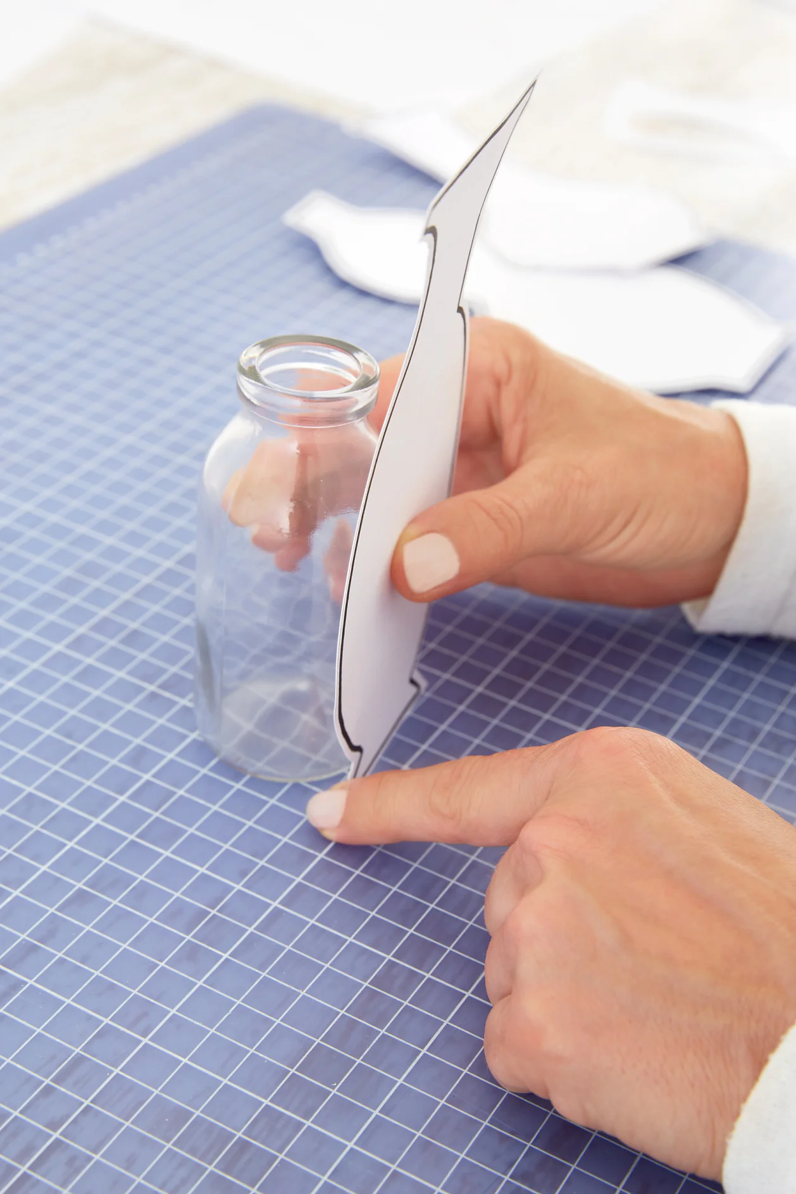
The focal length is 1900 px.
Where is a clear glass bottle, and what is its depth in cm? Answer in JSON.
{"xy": [281, 554], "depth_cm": 46.1}
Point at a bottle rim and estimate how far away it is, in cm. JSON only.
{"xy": [307, 380], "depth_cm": 45.6}
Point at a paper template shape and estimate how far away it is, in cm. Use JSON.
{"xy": [411, 472], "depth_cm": 44.1}
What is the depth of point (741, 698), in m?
0.519
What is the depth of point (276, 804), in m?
0.466
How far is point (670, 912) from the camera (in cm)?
40.2
